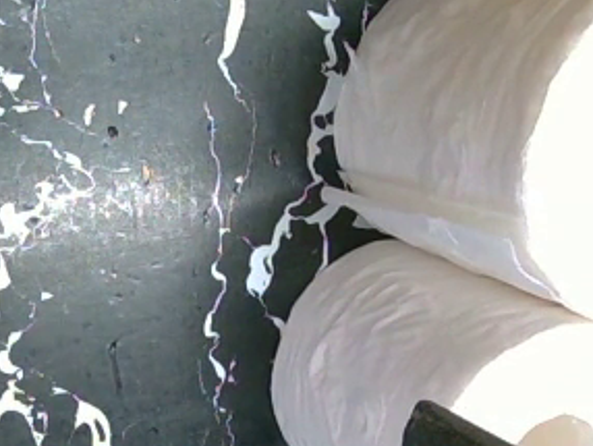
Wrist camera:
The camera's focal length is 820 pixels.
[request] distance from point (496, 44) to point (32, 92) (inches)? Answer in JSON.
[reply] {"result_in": 5.6}
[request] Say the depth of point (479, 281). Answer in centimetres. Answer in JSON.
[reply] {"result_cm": 29.2}
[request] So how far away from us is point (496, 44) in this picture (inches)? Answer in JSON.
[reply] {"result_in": 10.1}
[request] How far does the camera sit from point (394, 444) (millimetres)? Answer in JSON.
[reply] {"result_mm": 262}
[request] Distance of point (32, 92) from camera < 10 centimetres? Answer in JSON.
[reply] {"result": false}
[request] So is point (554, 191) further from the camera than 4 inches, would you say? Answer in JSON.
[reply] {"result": true}
